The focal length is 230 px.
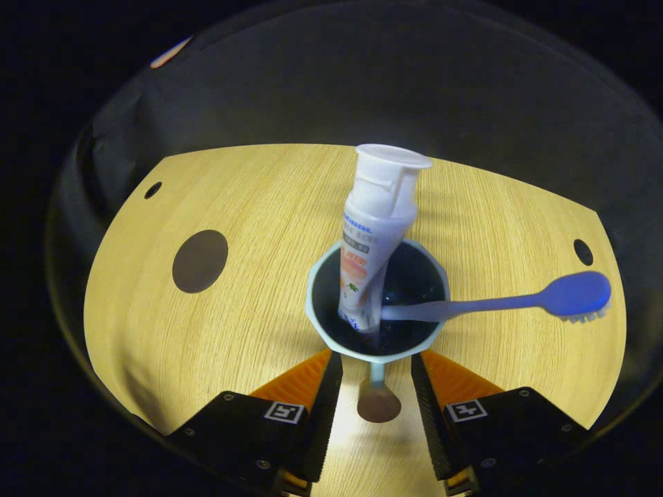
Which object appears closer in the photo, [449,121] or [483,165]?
[449,121]

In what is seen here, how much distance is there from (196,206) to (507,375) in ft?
1.657

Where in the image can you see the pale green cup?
[409,338]

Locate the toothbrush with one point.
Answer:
[496,304]

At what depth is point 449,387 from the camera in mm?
76

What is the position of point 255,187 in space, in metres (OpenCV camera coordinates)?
(-0.118, -0.103, 0.311)

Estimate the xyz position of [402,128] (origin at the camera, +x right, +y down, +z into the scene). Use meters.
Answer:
(0.098, -0.209, 0.279)

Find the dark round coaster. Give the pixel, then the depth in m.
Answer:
(199, 261), 0.258 m

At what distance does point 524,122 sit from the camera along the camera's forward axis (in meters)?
0.164

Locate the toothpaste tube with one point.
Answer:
[373,235]

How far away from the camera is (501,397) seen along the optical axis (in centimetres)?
4.9

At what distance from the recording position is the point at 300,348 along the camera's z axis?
0.630 ft

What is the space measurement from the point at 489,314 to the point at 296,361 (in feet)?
0.686

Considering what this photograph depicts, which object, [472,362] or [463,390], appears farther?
[472,362]

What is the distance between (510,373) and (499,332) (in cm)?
6.1

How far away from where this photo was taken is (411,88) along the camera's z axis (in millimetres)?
202

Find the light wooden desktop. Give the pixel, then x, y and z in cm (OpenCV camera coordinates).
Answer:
(239, 208), at (-13.3, -6.5, 29.4)

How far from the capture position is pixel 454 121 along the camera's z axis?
228mm

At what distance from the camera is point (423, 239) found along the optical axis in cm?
23.8

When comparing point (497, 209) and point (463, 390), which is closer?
point (463, 390)

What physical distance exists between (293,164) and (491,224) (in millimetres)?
307

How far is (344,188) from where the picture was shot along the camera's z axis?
286 mm
